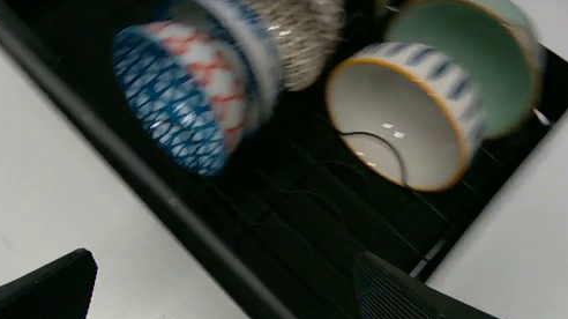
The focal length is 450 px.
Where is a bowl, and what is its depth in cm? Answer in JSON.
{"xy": [405, 108], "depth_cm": 33.5}
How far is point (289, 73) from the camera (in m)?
0.359
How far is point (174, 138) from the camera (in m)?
0.372
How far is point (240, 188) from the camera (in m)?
0.380
